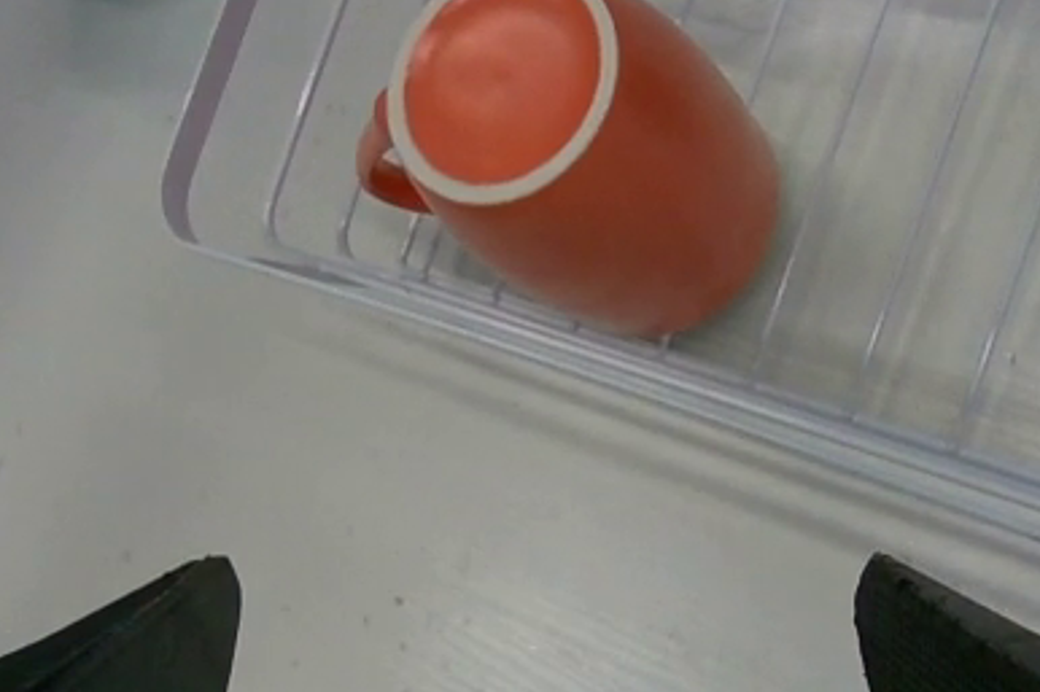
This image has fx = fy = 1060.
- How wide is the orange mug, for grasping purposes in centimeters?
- roughly 7.0 centimetres
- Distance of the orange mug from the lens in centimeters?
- roughly 22.6 centimetres
